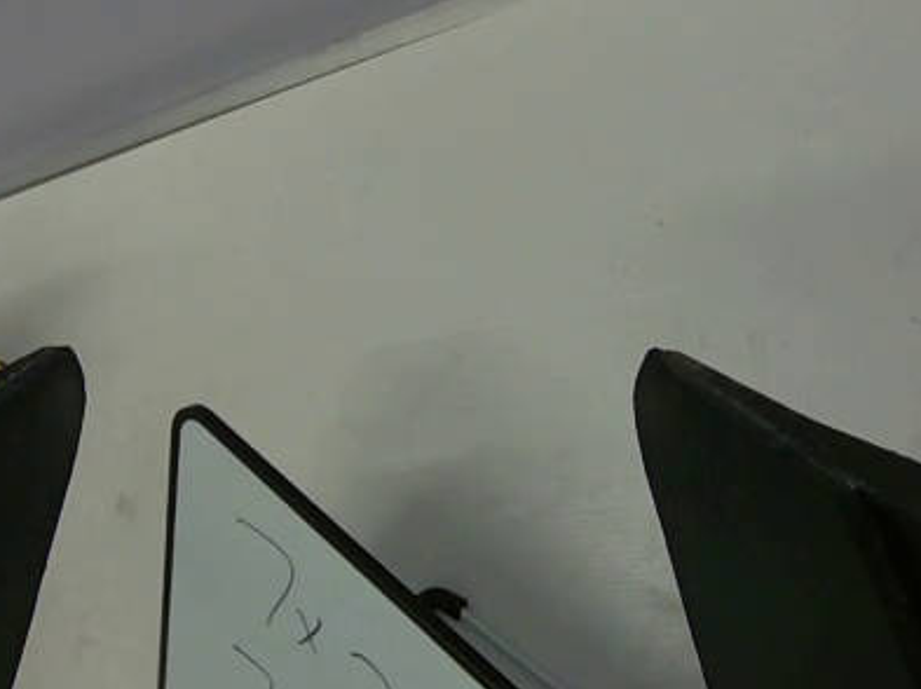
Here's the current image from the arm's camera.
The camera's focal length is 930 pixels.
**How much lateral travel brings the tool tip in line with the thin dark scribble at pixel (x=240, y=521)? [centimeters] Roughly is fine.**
left: 4

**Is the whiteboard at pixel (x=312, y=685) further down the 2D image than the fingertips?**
yes

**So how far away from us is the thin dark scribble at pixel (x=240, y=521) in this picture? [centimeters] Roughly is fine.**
36

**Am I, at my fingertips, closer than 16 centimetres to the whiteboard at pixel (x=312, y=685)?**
no

